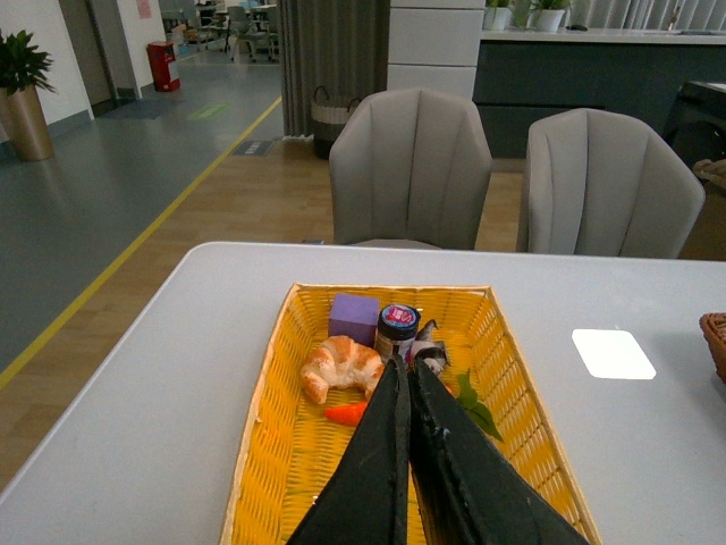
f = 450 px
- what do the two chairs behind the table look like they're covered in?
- grey fabric or soft upholstery
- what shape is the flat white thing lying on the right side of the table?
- a square with rounded corners
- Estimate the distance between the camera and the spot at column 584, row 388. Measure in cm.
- 55.7cm
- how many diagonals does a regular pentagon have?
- a regular pentagon has five diagonals.
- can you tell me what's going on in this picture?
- a dark gripper reaches over a yellow basket holding a croissant, a jar, a purple block and a few other items on a white table, with grey chairs and an office-like space behind.
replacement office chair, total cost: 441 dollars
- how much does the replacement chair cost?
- the replacement chair costs 441 dollars.
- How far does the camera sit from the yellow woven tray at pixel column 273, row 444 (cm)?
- 43.6cm
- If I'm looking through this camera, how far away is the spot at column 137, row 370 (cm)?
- 57.9cm
